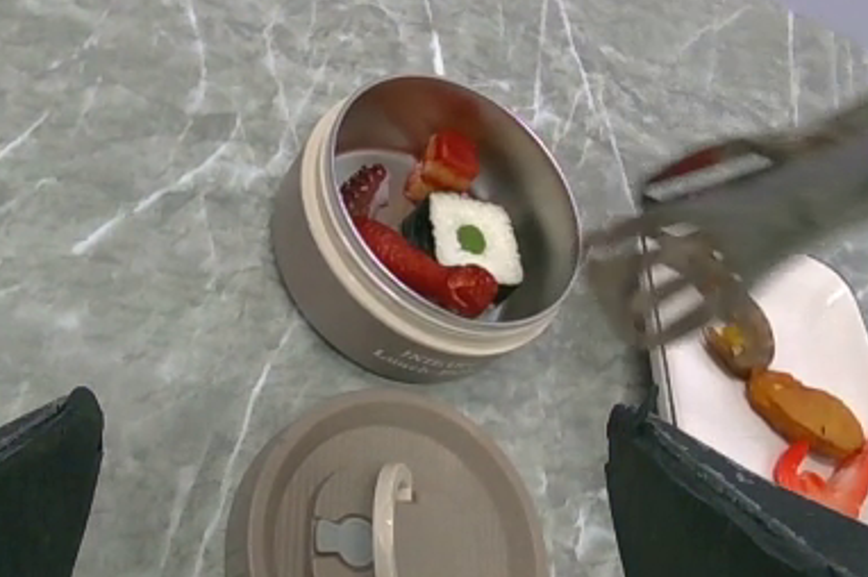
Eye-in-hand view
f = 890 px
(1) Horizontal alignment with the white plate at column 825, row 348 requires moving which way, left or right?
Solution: right
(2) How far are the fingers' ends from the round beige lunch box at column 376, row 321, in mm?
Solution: 161
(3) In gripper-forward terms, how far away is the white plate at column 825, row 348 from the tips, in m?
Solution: 0.202
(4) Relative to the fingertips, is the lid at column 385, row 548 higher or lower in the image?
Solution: lower
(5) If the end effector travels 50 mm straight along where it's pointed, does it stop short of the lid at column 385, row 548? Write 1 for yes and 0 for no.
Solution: 0
